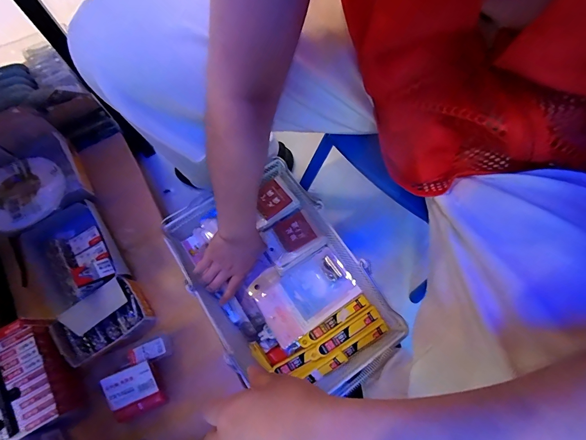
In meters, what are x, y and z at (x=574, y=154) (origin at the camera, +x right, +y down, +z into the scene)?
(0.246, -0.057, 0.287)

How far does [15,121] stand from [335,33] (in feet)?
1.854

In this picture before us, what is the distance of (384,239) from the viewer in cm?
71.0

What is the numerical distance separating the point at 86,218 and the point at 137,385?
31.3 centimetres

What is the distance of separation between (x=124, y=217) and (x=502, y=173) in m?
0.600

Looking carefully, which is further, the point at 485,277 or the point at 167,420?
the point at 167,420

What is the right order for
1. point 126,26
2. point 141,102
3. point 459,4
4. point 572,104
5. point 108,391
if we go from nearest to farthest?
point 459,4, point 572,104, point 126,26, point 141,102, point 108,391

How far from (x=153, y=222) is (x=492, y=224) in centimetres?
55.8

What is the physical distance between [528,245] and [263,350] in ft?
1.417

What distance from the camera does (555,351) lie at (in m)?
0.209

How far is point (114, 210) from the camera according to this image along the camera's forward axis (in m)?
0.613

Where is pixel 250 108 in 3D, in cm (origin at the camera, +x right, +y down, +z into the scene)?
(-3.8, -9.9, 29.4)

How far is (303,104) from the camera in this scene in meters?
0.374

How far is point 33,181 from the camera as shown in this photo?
0.594 m

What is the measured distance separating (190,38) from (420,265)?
1.921 ft

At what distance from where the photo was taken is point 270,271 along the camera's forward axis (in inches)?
22.08

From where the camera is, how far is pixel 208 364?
0.534 m

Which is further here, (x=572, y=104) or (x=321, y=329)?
(x=321, y=329)

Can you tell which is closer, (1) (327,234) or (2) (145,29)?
(2) (145,29)

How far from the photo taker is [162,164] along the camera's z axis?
0.837 meters

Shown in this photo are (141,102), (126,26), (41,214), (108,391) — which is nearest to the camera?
(126,26)

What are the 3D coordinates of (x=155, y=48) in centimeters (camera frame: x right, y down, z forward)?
(-12.9, -16.1, 30.7)

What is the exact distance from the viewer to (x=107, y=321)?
0.531 meters
